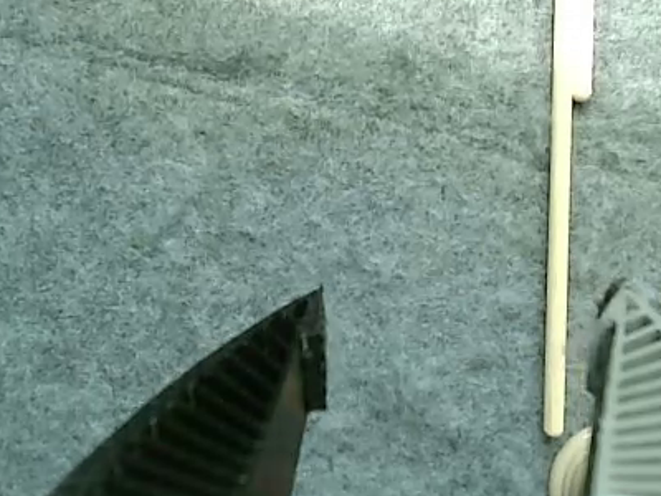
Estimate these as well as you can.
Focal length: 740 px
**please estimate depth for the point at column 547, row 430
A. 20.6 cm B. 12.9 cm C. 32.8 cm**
A

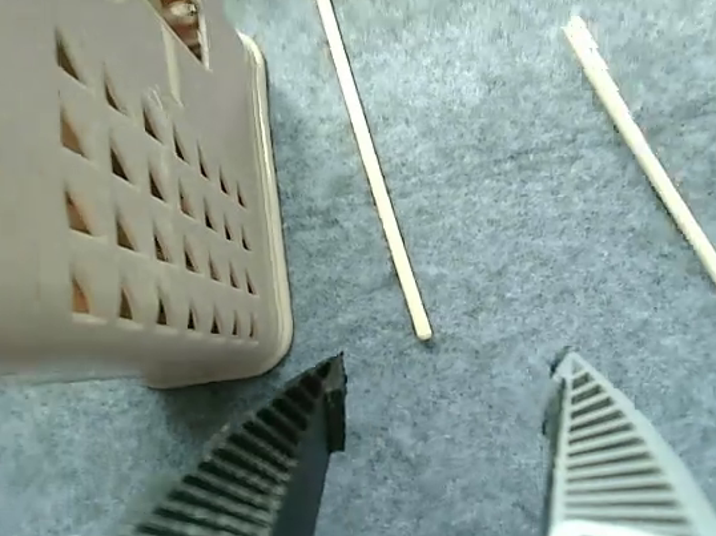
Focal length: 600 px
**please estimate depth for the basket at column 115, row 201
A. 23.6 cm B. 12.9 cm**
B

